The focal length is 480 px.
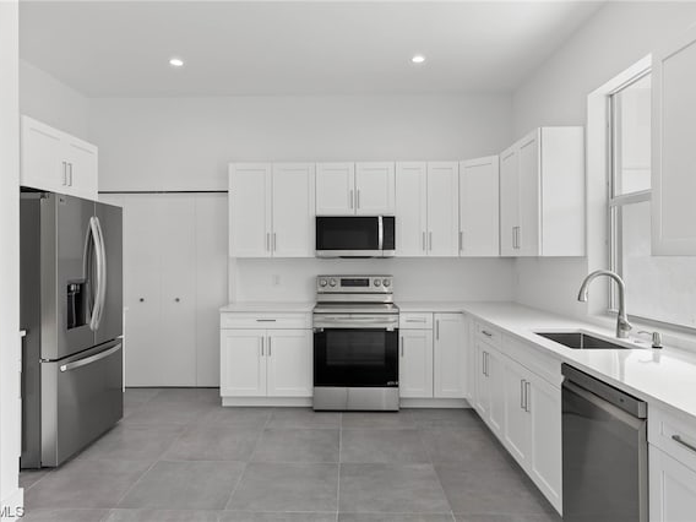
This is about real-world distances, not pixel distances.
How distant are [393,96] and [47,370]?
3.83m

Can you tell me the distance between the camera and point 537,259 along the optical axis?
4.26m

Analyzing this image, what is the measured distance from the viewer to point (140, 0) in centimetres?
301

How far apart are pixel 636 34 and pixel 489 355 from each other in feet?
7.32

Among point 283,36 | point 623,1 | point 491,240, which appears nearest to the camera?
point 623,1

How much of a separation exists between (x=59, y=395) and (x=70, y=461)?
492mm

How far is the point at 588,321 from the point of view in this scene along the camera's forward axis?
3273 mm

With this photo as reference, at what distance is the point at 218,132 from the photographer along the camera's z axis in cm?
485

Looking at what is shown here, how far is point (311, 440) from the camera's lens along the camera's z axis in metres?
3.53

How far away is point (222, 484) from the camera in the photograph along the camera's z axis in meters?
2.83

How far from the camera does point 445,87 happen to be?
4658 millimetres

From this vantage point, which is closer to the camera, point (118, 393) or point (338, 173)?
point (118, 393)

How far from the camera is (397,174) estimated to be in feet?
14.7

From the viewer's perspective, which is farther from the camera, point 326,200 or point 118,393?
point 326,200

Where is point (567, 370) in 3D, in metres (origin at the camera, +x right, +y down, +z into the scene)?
(1.00, 0.50, 2.21)

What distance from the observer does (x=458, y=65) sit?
13.5 ft

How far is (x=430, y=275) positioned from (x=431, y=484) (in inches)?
93.1

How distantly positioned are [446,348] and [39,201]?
10.8ft

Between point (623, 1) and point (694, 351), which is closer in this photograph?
point (694, 351)

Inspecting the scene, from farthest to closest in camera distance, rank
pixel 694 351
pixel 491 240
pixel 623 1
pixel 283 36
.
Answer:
pixel 491 240 → pixel 283 36 → pixel 623 1 → pixel 694 351

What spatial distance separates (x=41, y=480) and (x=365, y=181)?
3.32 meters

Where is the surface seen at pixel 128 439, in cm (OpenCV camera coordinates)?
(-164, 133, 352)

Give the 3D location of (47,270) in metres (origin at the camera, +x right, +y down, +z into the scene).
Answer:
(-1.88, 0.06, 2.93)
